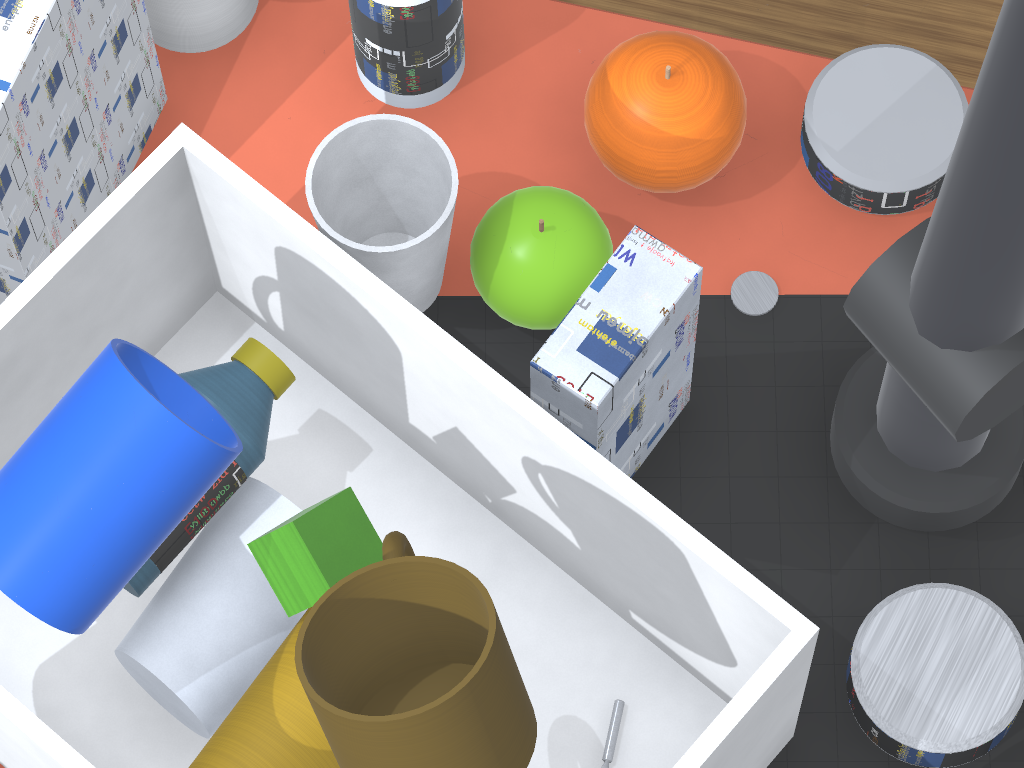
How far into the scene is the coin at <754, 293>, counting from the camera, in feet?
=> 5.5 ft
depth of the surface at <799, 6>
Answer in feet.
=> 6.8 ft
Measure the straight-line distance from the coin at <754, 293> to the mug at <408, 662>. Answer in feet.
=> 1.0 ft
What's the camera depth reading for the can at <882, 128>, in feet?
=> 5.5 ft
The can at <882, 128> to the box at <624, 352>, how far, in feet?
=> 0.9 ft
